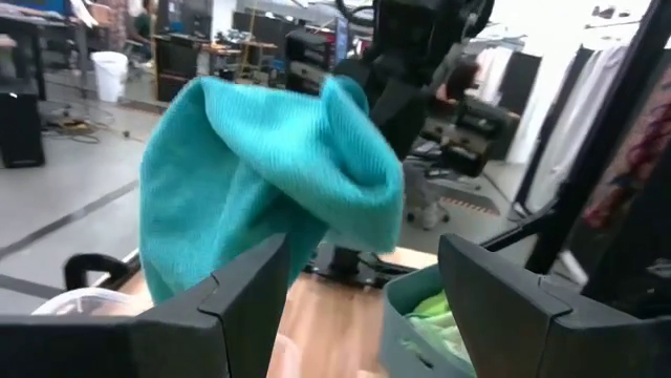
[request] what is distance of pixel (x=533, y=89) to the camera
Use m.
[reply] Around 3.876 m.
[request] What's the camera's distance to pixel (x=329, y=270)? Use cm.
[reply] I'd estimate 68.3 cm.
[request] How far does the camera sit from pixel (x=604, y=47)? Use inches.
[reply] 118.3 in or so.
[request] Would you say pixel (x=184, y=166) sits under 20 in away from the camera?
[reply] Yes.
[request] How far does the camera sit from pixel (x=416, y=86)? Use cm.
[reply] The depth is 24.7 cm.
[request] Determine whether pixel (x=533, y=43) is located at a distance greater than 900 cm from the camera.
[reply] No.
